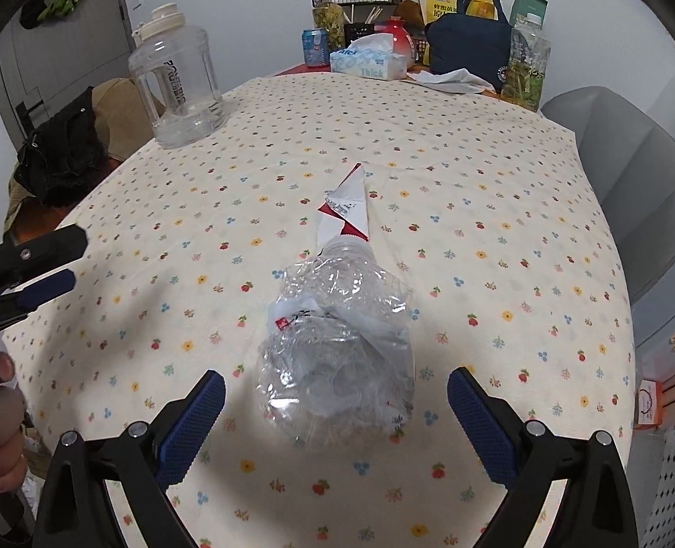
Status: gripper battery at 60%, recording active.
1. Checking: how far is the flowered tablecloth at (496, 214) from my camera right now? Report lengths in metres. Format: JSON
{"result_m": 0.207}
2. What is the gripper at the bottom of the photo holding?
Nothing; its jaws are open.
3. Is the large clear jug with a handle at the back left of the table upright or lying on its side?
The jug is standing upright.
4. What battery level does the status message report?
The status message reports a battery level of 60%.
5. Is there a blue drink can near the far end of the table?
Yes, there is a blue can near the far end of the table.
